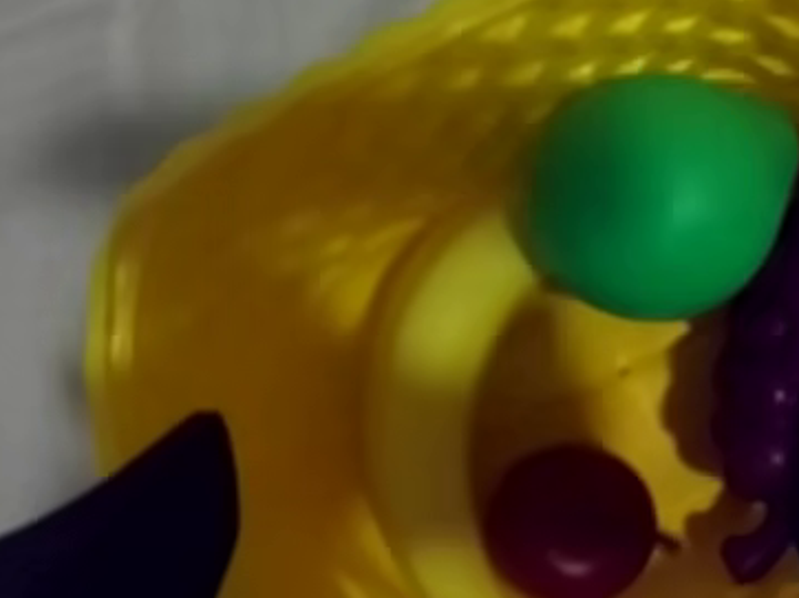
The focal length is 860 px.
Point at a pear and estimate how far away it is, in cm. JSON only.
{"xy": [658, 195], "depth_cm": 20.6}
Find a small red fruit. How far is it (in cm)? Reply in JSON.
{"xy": [572, 521], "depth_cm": 22.6}
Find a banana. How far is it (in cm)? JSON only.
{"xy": [427, 367], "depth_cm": 24.2}
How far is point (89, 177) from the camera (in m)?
0.299
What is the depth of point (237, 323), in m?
0.209
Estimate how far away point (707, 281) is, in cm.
21.4
